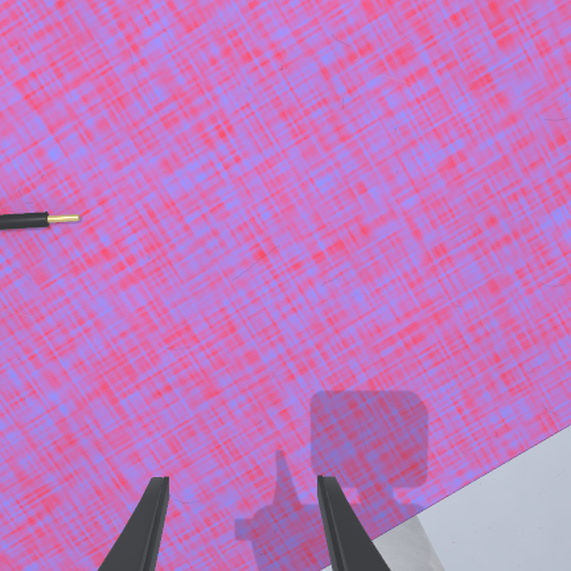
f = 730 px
gripper advance to level with the plug: 26.4 cm.
point [82, 532] distance from fingertips: 33.4 cm.
sideways and up-down fingertip shift to the plug: Left 12.4 cm, then up 2.3 cm.
side shift to align with point [172, 377]: Left 4.2 cm.
